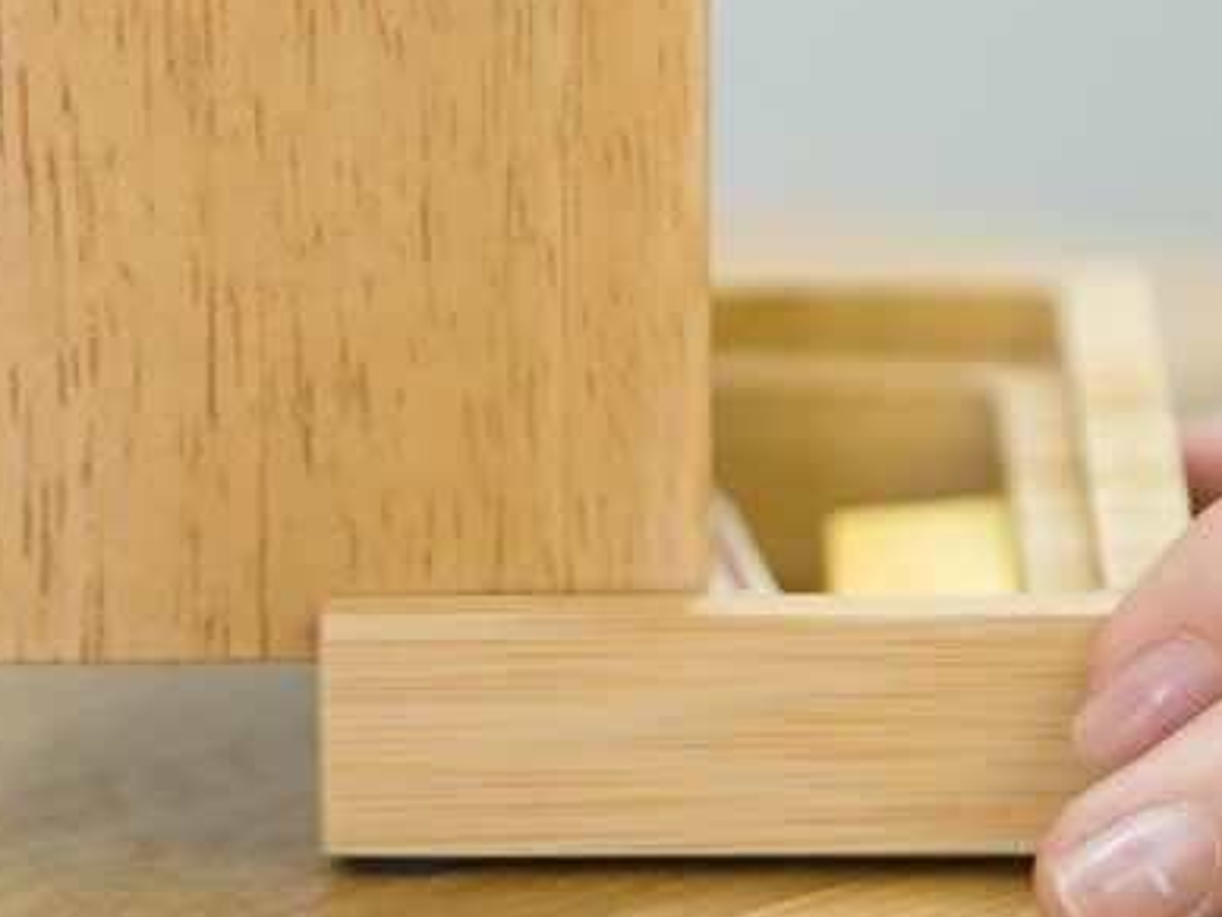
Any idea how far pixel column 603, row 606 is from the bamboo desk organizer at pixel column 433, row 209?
Straight line: 38mm.

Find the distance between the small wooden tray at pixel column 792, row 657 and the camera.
Depth: 411mm.

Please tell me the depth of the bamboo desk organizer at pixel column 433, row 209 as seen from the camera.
I'd say 404mm.

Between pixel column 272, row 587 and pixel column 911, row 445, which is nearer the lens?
The nearer one is pixel column 272, row 587.

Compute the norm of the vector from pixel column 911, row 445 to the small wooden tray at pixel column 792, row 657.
Close to 96mm.

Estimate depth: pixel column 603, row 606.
Maybe 411mm.

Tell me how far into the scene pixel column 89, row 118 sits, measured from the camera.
Somewhere near 401mm.

